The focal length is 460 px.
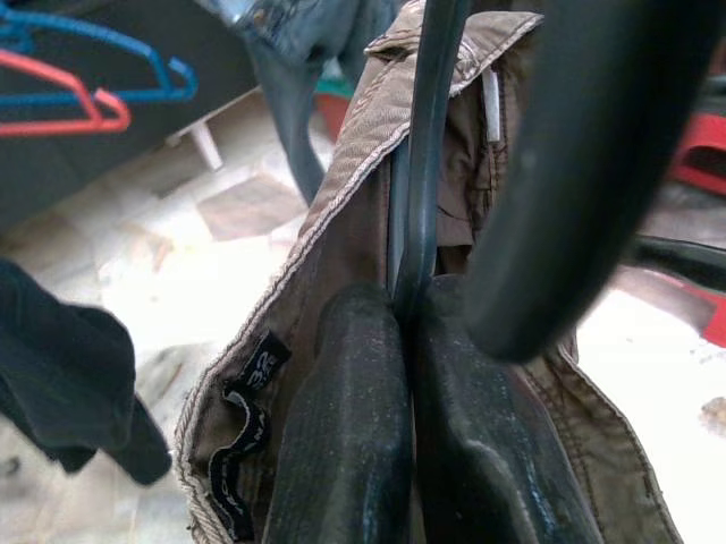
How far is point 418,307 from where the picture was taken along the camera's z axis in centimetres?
8.2

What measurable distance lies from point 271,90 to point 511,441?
90.0cm

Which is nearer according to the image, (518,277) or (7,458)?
(518,277)

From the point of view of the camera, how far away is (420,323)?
3.07 inches

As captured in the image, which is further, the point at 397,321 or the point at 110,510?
the point at 110,510

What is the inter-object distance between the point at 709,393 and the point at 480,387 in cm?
103.8

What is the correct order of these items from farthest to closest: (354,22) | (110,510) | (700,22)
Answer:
(110,510), (354,22), (700,22)

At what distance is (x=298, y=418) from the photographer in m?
0.061

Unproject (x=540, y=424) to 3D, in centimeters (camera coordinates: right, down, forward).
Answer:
(2.4, 2.2, 6.1)

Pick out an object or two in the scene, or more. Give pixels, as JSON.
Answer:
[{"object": "dark hanger", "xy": [427, 136]}]

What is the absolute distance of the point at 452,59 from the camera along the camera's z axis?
0.260ft

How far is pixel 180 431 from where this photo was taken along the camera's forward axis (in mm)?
86

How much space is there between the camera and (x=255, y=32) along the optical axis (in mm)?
685

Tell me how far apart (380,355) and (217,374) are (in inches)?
1.53

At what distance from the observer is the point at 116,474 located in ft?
2.863

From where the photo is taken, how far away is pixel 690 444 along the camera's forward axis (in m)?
0.797

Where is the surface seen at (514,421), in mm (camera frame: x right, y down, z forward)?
(20, 21, 60)
